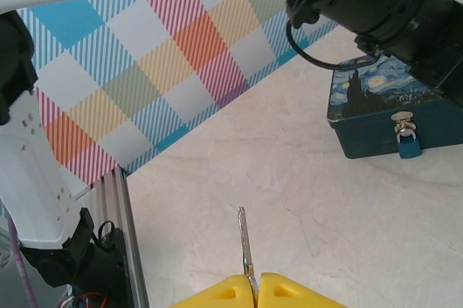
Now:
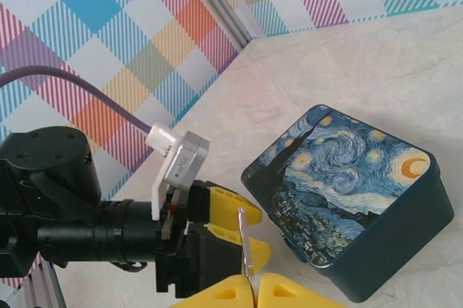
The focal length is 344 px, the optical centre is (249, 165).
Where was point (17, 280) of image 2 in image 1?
[91, 177]
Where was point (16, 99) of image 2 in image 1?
[125, 0]
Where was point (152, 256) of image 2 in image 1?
moved
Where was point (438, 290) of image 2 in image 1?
out of view
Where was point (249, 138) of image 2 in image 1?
hidden
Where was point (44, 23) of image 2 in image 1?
out of view
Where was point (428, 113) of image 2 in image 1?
out of view
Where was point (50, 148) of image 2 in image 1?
moved
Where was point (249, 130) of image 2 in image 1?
hidden
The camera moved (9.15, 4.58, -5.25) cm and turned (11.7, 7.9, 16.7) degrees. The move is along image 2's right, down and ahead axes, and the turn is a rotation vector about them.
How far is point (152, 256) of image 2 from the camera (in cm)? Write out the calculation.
Match in image 1: it moved, so can't triangulate
Depth ≈ 30.1 cm
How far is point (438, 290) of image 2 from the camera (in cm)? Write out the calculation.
Match in image 1: out of view, so can't triangulate
Depth ≈ 27.2 cm
